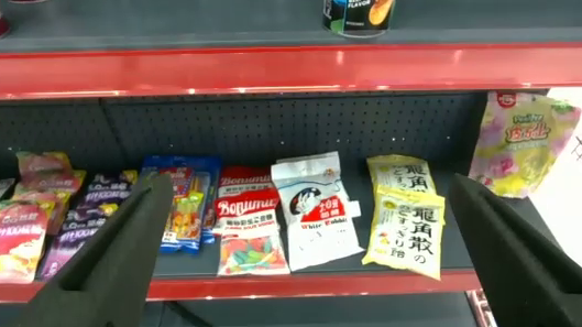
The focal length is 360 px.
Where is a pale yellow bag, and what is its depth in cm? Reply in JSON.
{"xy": [526, 139], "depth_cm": 69.1}
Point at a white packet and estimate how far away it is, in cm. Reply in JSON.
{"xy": [309, 209], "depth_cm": 68.3}
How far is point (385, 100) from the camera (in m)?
0.72
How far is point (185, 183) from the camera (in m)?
0.74
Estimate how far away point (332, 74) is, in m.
0.33
